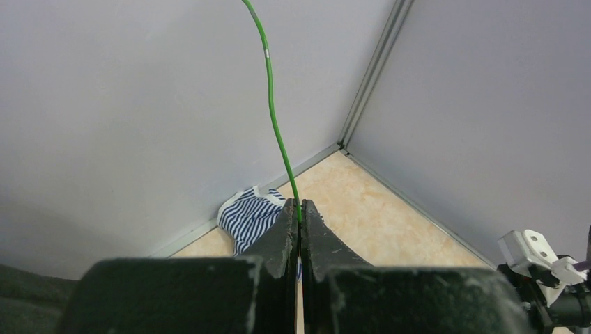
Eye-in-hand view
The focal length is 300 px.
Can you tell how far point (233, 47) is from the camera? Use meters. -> 0.436 meters.
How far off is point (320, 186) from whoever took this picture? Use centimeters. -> 79.3 centimeters.
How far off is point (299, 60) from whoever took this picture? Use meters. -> 0.568 meters.
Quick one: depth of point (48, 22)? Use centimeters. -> 26.7 centimeters.
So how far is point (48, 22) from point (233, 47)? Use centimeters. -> 21.7 centimeters.
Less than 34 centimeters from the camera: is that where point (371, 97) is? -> No.
